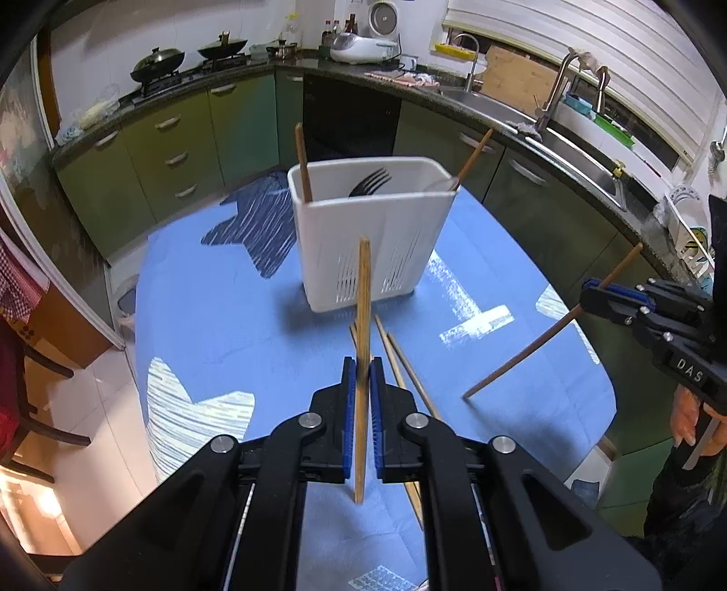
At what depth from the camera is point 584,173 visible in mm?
563

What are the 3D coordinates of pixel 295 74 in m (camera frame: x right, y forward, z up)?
(-0.324, 1.018, 1.094)

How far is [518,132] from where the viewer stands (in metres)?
0.621

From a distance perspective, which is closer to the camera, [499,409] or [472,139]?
[499,409]

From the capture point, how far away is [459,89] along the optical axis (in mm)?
890

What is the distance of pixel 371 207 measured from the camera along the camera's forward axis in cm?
20.4

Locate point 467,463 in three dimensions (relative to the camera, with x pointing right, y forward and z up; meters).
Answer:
(0.030, 0.065, -0.047)

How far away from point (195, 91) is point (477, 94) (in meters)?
1.306

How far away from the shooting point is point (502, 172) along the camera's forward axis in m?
0.690

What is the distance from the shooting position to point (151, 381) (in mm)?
243

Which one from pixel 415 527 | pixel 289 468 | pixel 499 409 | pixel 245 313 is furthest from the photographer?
pixel 245 313

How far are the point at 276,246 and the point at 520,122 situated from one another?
0.962 meters

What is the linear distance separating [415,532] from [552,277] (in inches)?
32.76

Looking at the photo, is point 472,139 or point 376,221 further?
point 472,139

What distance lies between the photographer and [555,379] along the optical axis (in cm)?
29.2

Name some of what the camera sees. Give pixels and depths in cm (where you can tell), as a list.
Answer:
- light chopstick (362, 309)
- white utensil holder (370, 237)
- dark fork (370, 182): 24.9 cm
- blue-covered table (218, 318): 30.0 cm

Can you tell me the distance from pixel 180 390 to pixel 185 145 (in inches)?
55.00

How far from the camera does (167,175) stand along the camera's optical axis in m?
1.110
